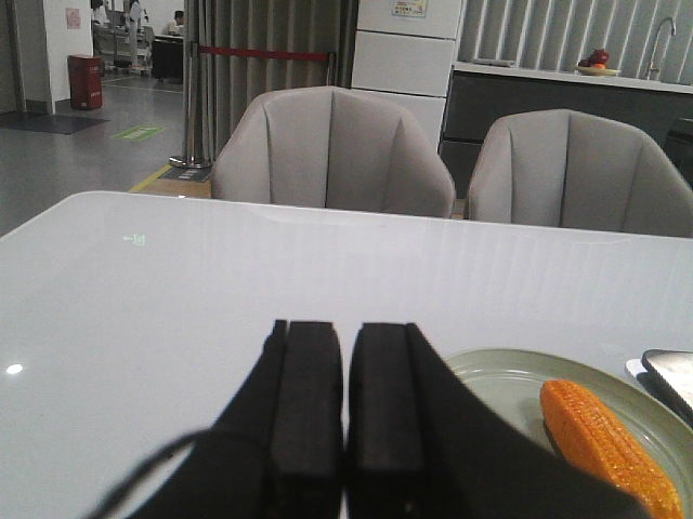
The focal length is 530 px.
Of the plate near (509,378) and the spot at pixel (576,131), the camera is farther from the spot at pixel (576,131).
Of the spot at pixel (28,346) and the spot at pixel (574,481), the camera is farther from the spot at pixel (28,346).
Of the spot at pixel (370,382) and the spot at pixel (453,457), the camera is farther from the spot at pixel (370,382).
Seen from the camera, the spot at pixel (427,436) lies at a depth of 0.08 m.
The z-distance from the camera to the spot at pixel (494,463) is 0.07 m.
